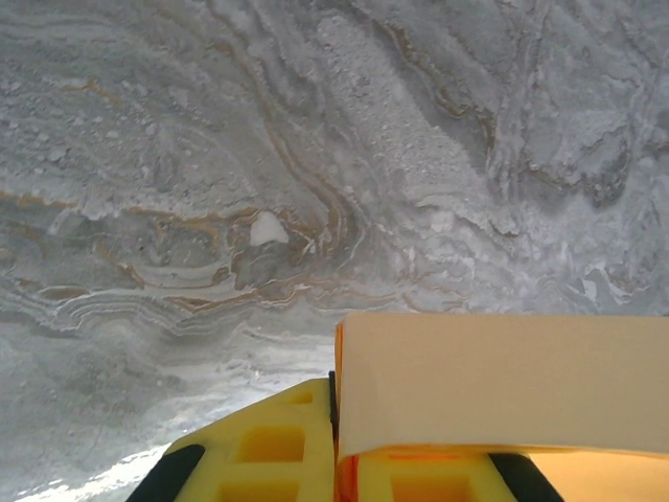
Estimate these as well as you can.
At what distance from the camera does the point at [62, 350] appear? approximately 16.7 cm
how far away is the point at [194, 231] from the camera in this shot approximately 19.5 cm
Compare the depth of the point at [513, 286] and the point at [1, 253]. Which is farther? the point at [513, 286]
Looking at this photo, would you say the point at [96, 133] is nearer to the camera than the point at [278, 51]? yes
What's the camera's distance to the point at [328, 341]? approximately 24.1 cm
